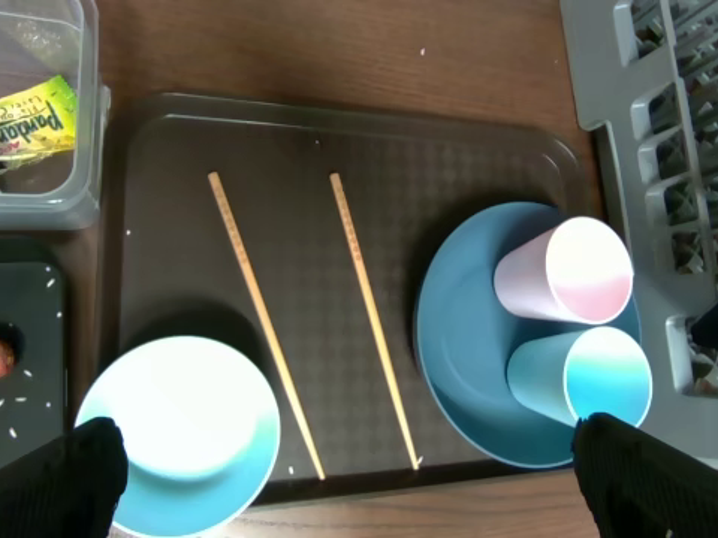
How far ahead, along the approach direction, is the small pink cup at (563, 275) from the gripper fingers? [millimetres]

253 millimetres

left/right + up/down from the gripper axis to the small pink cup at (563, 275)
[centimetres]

16.2 centimetres right / 9.1 centimetres down

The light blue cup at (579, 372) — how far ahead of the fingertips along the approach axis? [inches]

9.0 inches

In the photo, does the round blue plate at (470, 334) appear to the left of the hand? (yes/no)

no

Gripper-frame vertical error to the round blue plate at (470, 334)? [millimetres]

152 millimetres down

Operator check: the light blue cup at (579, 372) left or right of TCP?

right

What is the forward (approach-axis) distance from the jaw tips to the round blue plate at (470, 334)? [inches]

10.5 inches

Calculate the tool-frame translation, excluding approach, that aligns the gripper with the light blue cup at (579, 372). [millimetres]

180 millimetres right / 163 millimetres down

